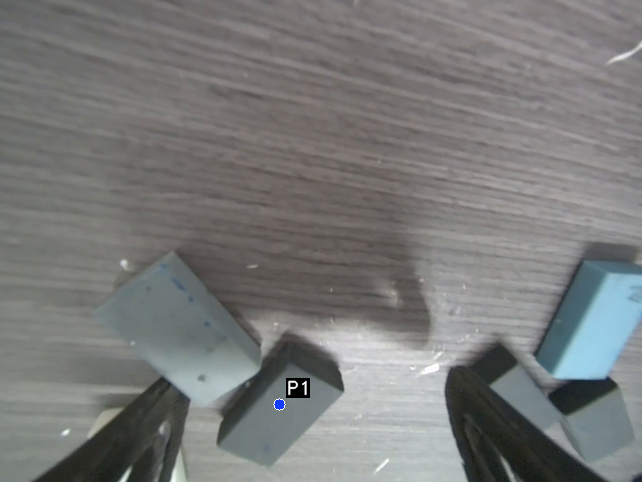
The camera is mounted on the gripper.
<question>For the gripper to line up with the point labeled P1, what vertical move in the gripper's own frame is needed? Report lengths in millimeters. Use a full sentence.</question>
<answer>In the tool frame, the up-or-down offset from the tool line to the point labeled P1 is 2 mm down.</answer>
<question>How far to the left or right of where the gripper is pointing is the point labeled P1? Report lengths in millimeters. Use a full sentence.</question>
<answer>The arm's lateral step to align the jaws with the point labeled P1 is 11 mm to the left.</answer>
